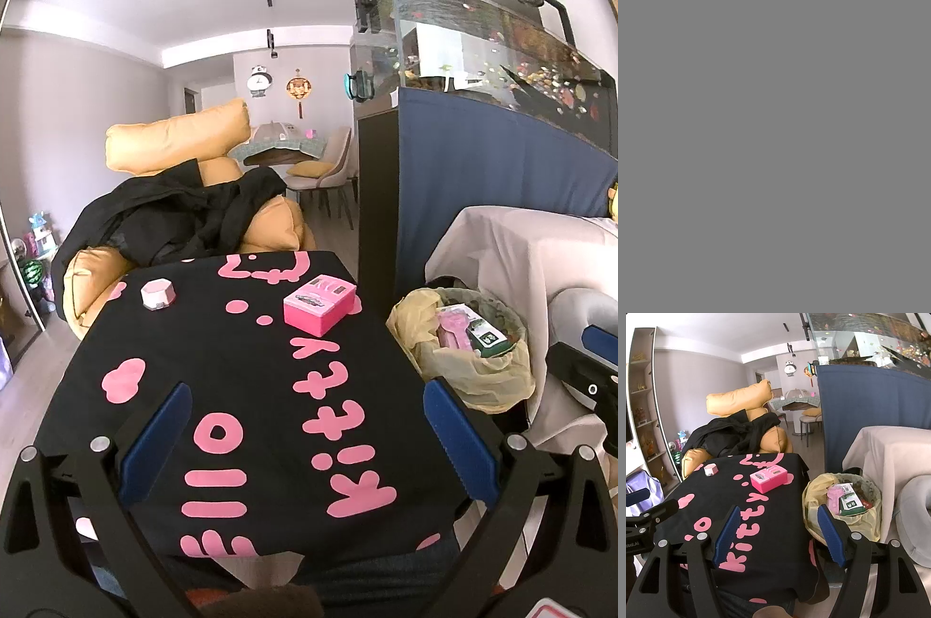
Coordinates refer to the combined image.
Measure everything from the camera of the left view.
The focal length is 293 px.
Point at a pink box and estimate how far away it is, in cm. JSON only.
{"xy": [319, 302], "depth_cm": 44.4}
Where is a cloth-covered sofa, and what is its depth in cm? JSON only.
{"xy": [547, 267], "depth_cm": 38.6}
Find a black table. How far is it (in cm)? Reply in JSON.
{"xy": [214, 371], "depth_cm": 37.6}
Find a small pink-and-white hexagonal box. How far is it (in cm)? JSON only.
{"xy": [158, 294], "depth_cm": 49.6}
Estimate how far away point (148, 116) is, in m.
2.984
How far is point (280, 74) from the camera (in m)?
3.388
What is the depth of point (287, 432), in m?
0.299
